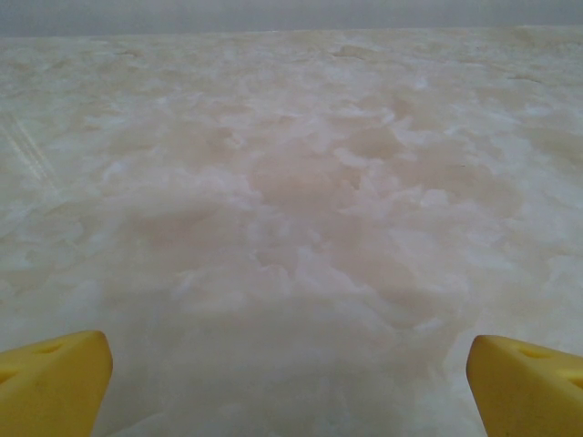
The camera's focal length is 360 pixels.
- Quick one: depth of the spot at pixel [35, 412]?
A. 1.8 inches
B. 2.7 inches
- B
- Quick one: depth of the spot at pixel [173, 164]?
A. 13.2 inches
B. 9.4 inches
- B
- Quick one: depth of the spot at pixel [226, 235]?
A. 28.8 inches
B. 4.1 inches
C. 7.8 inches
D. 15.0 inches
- C
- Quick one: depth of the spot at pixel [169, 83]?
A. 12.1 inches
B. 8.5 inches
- A
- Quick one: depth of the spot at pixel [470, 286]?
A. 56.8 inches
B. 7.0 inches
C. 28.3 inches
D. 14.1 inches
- B
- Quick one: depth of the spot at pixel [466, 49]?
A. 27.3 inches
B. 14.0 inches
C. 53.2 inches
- B
